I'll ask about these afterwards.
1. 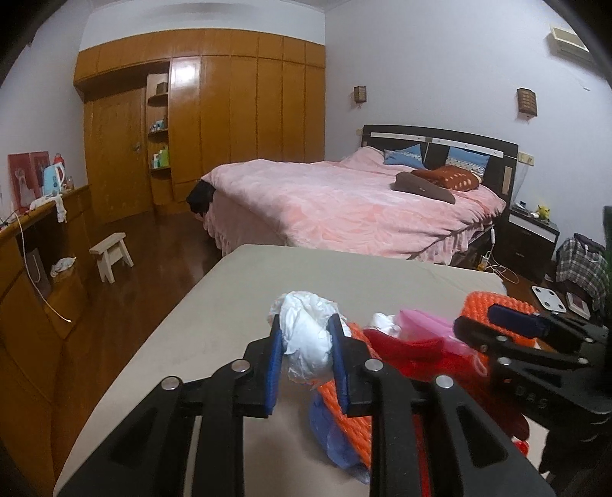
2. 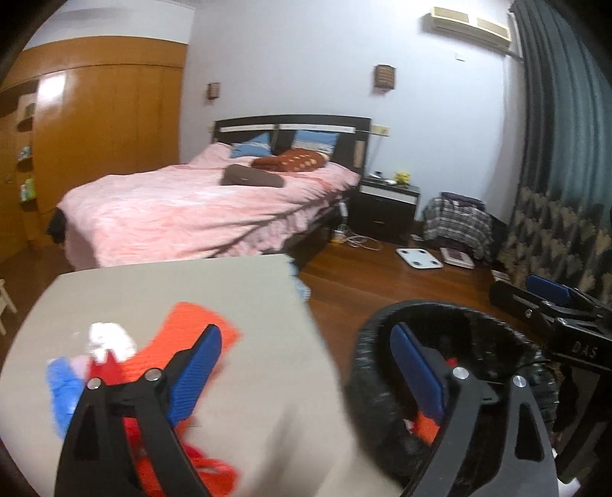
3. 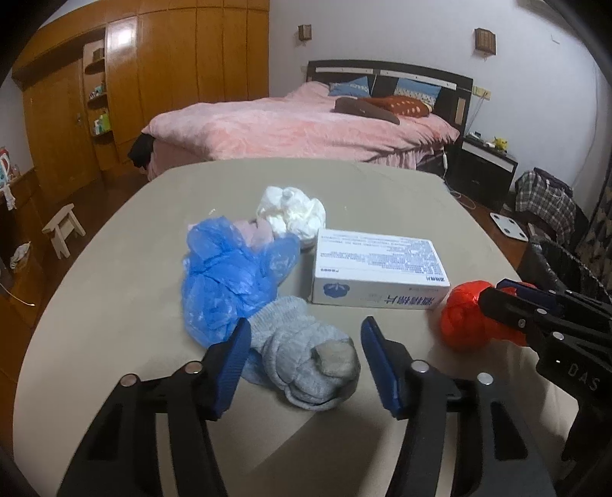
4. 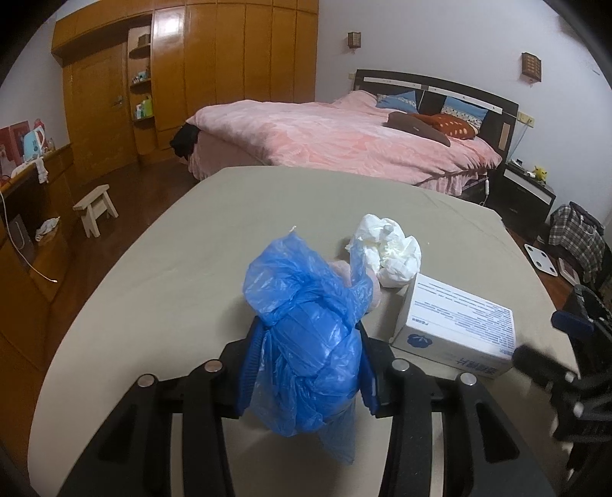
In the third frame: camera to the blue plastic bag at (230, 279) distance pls The camera sees the blue plastic bag at (230, 279) at a depth of 139 millimeters.
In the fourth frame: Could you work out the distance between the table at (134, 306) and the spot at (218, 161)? The distance separating the table at (134, 306) and the spot at (218, 161) is roughly 980 millimeters.
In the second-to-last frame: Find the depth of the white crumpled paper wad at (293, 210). The white crumpled paper wad at (293, 210) lies at roughly 212 millimeters from the camera.
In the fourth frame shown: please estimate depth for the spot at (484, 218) The camera sees the spot at (484, 218) at a depth of 333 millimeters.
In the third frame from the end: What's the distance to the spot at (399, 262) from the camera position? The camera is separated from the spot at (399, 262) by 1566 millimeters.
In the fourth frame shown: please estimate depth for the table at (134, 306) The table at (134, 306) sits 171 millimeters from the camera.
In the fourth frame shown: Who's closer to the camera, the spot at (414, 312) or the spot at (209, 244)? For the spot at (414, 312) versus the spot at (209, 244), closer to the camera is the spot at (414, 312).
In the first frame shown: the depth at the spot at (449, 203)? In camera coordinates, the spot at (449, 203) has a depth of 914 millimeters.
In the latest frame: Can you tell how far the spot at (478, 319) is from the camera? The range from the camera to the spot at (478, 319) is 138 millimeters.
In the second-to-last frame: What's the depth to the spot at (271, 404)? The distance from the camera to the spot at (271, 404) is 116 millimeters.
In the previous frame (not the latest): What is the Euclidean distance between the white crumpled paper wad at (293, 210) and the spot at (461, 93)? Straight-line distance, the white crumpled paper wad at (293, 210) to the spot at (461, 93): 2226 millimeters.
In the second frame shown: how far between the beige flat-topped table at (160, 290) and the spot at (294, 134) Measured in 3D, the distance from the beige flat-topped table at (160, 290) to the spot at (294, 134) is 2183 millimeters.
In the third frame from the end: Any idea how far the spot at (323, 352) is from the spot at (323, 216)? In the real scene, the spot at (323, 352) and the spot at (323, 216) are separated by 1261 millimeters, point to point.
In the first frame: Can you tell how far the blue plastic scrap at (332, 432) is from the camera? The blue plastic scrap at (332, 432) has a depth from the camera of 135 millimeters.
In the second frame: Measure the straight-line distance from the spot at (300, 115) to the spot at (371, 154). The segment joining the spot at (300, 115) and the spot at (371, 154) has a length of 818 millimeters.
